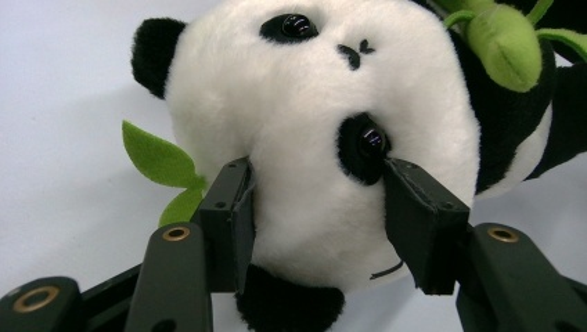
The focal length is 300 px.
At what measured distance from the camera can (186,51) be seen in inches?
4.71

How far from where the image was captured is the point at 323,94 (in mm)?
105

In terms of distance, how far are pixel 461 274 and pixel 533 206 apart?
0.732 ft

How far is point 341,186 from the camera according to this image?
0.106 meters

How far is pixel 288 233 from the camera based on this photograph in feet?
0.371

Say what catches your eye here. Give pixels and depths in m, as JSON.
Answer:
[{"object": "toy panda", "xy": [319, 139], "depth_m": 0.105}]

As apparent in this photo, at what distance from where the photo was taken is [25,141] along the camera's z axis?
0.522 ft

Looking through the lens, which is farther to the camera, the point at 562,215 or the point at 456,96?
the point at 562,215

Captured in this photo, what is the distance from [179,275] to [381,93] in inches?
3.45

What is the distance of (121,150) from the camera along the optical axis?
17.1cm

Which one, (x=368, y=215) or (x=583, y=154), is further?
(x=583, y=154)

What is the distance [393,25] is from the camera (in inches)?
4.28

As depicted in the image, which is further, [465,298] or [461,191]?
[461,191]

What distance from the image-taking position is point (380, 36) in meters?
0.109

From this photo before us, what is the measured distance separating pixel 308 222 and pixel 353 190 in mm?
24

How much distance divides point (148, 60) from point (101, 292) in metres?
0.097

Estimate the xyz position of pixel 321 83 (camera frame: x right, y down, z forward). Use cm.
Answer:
(1.0, -2.9, 10.5)

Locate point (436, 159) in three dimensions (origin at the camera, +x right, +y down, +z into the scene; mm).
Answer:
(51, -2, 107)
